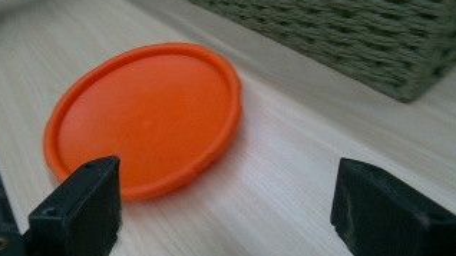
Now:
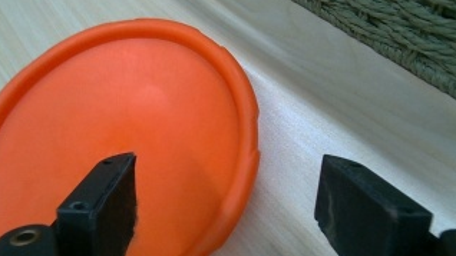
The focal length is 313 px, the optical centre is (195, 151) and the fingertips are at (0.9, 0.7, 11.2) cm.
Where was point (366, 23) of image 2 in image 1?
[307, 43]
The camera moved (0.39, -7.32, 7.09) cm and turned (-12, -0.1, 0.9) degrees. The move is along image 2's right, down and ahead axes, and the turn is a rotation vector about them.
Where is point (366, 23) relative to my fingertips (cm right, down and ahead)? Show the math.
In image 1: (307, 43)
Lens distortion: small
With the camera's turn undone = (307, 43) rotated by (12, 0.1, -0.9) degrees = (317, -39)
Shift in y = -39 - 23 = -62 px
Pixels from centre = -39 - 151 = -190 px
Depth = (focal length * move down - pixels from centre * move ahead) / shift = (313 * (-7.32) - (-190) * 7.09) / (-62) = (-2291.16 - (-1347.1)) / (-62) = -944.06 / (-62) = 15.2 cm
Right of the camera = (x - centre x) * depth / focal length = (366 - 195) * 15.2 / 313 = 8.3 cm
Down from the camera = (y - centre y) * depth / focal length = (23 - 151) * 15.2 / 313 = -6.2 cm
Offset = (right, down, depth) - fingertips = (8.3, -6.2, 15.2) - (0.9, 0.7, 11.2) = (7.4, -6.9, 4.0) cm
Between the fingers? no
